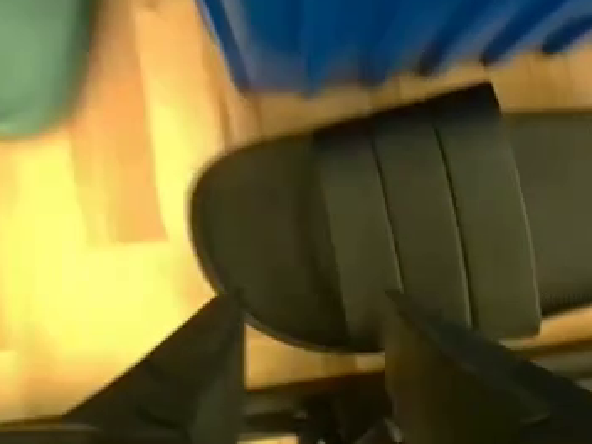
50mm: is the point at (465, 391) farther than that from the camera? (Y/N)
Y
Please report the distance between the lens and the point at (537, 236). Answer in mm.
Its depth is about 253mm.
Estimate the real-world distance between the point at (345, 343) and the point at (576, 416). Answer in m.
Straight line: 0.187m.
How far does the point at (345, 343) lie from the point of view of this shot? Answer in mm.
Maybe 246mm.
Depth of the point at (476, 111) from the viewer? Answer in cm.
It's about 22.7cm away.
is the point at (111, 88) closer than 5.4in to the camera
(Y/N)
N
